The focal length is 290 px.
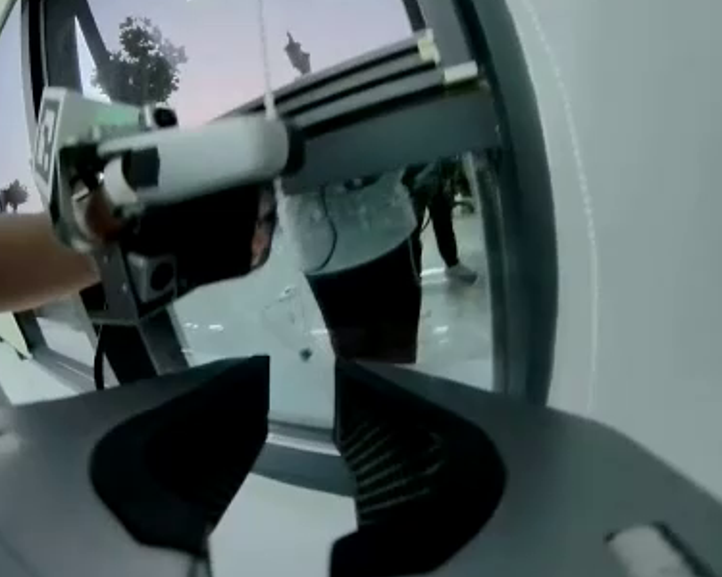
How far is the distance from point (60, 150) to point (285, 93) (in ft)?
0.856

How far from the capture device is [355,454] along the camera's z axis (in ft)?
0.323

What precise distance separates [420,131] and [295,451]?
697mm

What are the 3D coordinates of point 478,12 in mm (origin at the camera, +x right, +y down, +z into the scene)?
(118, -230, 182)

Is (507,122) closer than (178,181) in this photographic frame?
No

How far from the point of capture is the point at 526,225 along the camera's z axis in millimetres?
260

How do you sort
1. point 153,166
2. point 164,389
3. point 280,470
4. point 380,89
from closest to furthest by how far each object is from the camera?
point 164,389
point 153,166
point 380,89
point 280,470

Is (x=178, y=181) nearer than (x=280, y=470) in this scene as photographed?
Yes

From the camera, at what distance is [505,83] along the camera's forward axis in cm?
20.8

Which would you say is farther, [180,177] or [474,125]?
[474,125]

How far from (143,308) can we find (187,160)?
104 mm

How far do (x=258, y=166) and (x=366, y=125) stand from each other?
0.231 meters

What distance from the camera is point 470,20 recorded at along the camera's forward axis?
0.205m

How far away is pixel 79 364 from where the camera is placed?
104.4 cm

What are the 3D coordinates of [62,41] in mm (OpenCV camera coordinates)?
(-682, -545, 289)

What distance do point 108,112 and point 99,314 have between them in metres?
0.136

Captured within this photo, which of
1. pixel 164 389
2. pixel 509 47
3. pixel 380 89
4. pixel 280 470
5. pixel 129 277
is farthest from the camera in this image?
pixel 280 470

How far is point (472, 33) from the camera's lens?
214 mm

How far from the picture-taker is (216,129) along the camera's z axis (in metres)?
0.091

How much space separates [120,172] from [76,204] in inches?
1.82

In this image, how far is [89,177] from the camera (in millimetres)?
113

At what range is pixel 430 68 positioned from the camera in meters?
0.239

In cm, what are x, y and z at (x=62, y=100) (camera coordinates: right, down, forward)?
(-15.4, -9.1, 8.1)
